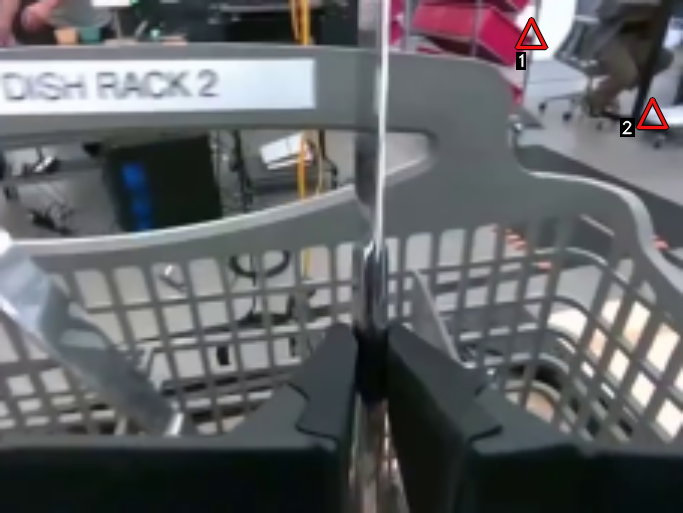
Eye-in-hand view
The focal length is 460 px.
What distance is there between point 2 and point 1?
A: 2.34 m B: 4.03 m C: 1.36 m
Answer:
C
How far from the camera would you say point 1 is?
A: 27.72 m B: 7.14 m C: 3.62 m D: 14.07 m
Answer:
C
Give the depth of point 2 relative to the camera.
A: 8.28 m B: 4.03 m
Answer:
B
